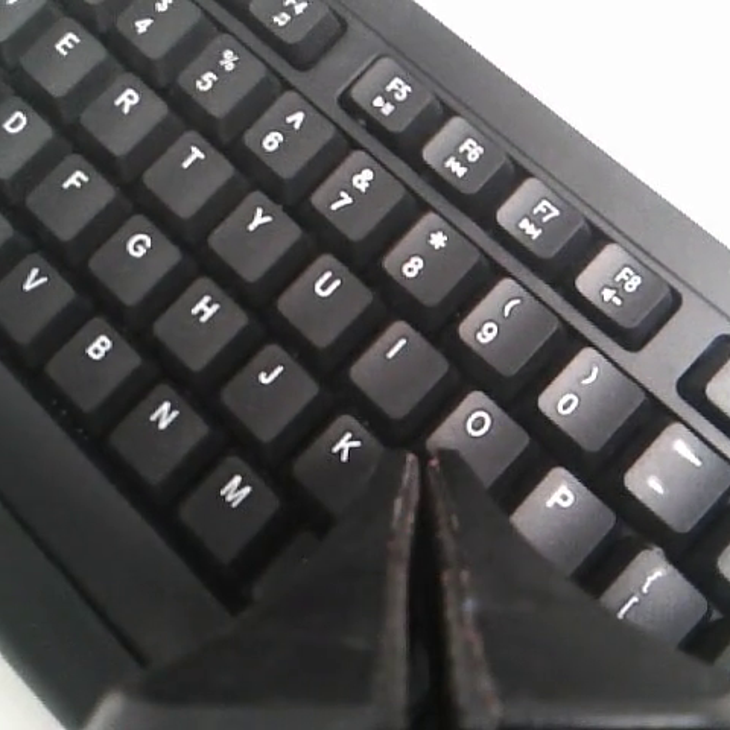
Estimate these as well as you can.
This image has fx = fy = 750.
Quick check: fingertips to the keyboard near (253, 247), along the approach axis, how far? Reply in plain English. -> The keyboard: 3.9 centimeters.
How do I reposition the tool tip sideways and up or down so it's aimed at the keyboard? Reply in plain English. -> Correction is 3.1 centimeters to the left and 3.9 centimeters up.
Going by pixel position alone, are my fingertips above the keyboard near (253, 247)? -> No.
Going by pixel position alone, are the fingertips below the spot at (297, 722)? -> No.
